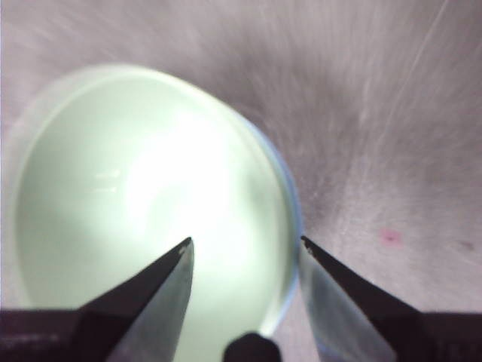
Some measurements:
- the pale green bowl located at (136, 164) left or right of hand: Left
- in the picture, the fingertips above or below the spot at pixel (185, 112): Below
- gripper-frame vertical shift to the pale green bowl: 8 mm up
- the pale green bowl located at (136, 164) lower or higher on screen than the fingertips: Higher
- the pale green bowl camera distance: 203 mm
